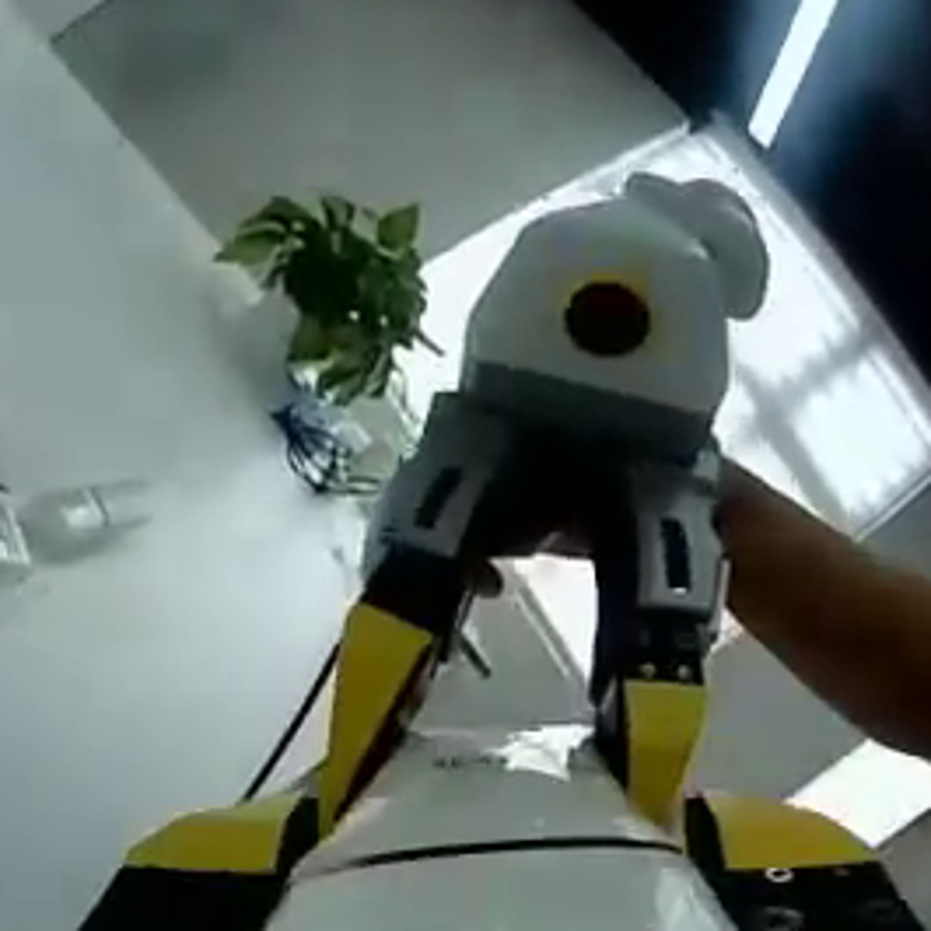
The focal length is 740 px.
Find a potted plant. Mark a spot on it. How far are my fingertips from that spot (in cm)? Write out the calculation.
Where the fingertips would meet: pixel (478, 747), depth ≈ 12.4 cm
Potted plant: pixel (337, 260), depth ≈ 110.2 cm
Forward = object depth - fingertip depth = 110.2 - 12.4 = 97.8 cm
Right of the fingertips ≈ -23.9 cm
Down from the fingertips ≈ -36.5 cm
Total distance = √(forward² + right² + down²) = √(97.8² + (-23.9)² + (-36.5)²) = 107.1 cm
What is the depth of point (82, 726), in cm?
28.2
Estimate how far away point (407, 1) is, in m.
2.811
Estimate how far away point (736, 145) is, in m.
2.745
